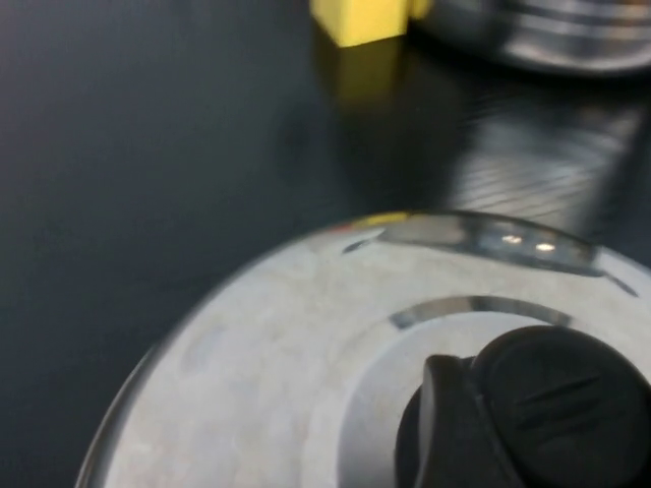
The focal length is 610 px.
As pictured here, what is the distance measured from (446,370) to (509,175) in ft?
0.627

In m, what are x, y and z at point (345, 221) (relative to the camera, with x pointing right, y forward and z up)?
(0.010, 0.250, 0.013)

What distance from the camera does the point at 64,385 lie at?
19.2 centimetres

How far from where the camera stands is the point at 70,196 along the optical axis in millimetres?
250

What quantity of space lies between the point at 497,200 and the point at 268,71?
140 mm

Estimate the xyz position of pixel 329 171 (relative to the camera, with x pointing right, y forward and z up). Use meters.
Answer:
(0.003, 0.271, 0.036)

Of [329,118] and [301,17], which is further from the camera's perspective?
[301,17]

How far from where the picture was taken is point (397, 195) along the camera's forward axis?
0.262 meters

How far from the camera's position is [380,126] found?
0.296 meters

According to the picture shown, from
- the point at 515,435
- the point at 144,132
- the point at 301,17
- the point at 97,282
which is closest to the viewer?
the point at 515,435

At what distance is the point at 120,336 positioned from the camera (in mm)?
206

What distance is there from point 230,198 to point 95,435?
0.110m

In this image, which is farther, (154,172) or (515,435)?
(154,172)

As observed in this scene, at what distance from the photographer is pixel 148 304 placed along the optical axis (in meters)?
0.215

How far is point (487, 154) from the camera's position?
286 millimetres

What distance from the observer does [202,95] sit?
1.001 feet

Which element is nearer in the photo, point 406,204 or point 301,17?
point 406,204

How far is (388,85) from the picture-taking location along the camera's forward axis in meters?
0.322

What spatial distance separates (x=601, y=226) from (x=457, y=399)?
0.192 metres

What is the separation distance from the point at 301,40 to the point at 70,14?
0.432 feet

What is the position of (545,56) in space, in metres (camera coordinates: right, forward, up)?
(0.118, 0.325, 0.103)

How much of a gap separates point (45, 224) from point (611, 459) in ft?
0.696

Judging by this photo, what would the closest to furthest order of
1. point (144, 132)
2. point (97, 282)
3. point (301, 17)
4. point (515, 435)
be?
point (515, 435) < point (97, 282) < point (144, 132) < point (301, 17)
